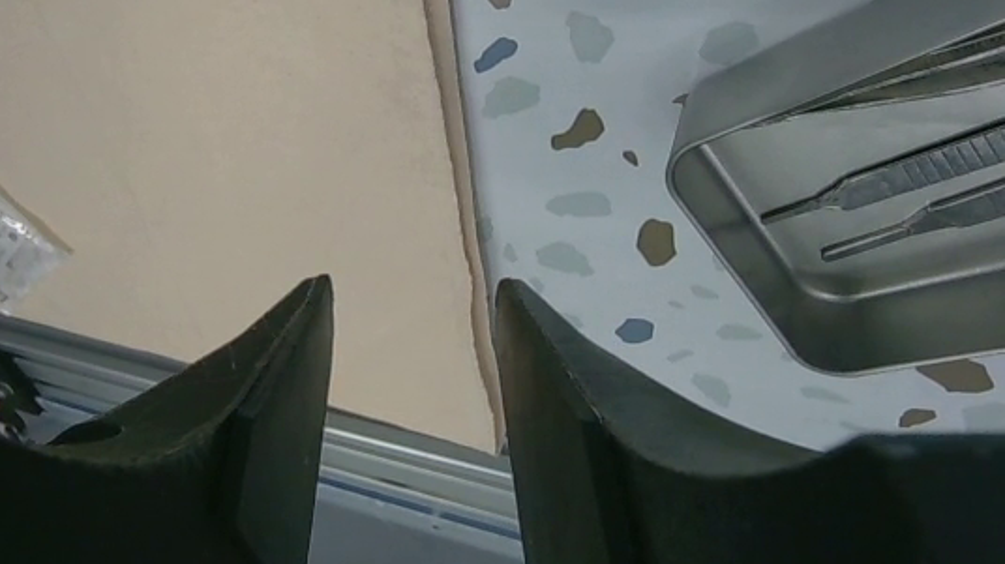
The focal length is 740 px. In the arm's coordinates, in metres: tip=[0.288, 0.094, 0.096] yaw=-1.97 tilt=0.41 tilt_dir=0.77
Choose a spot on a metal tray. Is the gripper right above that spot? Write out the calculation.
Metal tray: at (780, 285)
Where the gripper would land: (529, 75)
Error right in the picture ≈ 0.082 m
Error up in the picture ≈ -0.049 m
Picture right, in the arm's axes = (cos(yaw), sin(yaw)) = (cos(-1.97), sin(-1.97)) = (-0.389, -0.921)
Picture up, in the arm's axes = (-sin(yaw), cos(yaw)) = (0.921, -0.389)
Move = error right * picture right + error up * picture up = 0.082 * (-0.389, -0.921) + (-0.049) * (0.921, -0.389) = (-0.077, -0.056) m
Goal = tip + move = (0.288, 0.094) + (-0.077, -0.056) = (0.211, 0.038) m
Distance to move = sqrt((-0.077)^2 + (-0.056)^2) = 0.095 m
Lined up (within 0.02 m)? 0.095 >= 0.02, so no
